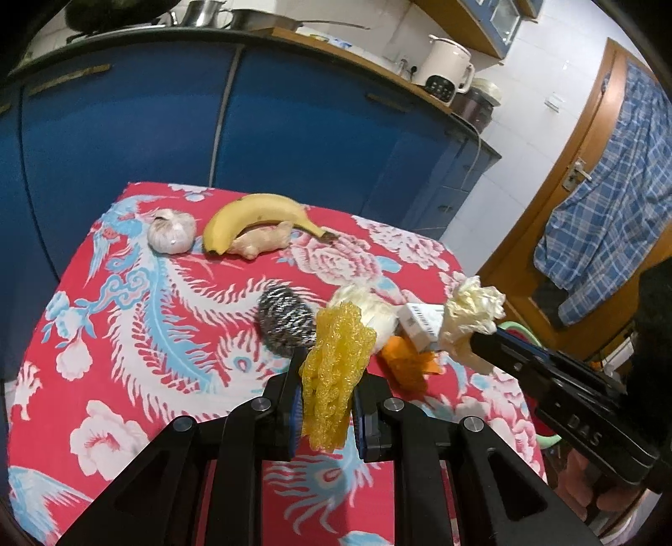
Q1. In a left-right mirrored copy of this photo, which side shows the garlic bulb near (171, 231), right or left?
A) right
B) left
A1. A

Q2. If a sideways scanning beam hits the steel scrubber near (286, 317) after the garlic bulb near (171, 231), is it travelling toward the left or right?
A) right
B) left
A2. A

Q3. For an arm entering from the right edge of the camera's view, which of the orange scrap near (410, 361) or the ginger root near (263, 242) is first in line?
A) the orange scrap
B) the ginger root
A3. A

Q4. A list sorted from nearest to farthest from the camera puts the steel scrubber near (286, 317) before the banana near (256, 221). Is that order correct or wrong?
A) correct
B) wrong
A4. A

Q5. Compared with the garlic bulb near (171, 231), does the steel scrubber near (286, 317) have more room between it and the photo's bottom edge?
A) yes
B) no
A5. B

